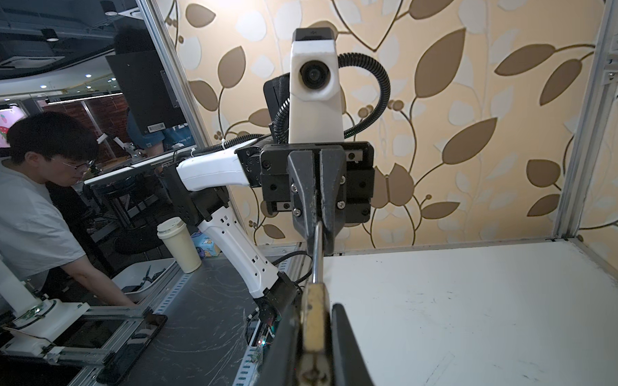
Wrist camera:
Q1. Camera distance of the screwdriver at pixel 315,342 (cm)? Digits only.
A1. 7.8

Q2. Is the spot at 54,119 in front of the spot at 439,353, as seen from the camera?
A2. No

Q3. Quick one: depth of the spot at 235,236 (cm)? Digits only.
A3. 50.3

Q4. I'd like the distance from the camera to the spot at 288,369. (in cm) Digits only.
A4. 6.3

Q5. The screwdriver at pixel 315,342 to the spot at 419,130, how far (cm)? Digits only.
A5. 65.9

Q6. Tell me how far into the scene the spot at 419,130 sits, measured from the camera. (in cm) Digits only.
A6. 62.5

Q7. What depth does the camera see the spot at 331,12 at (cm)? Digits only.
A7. 54.7

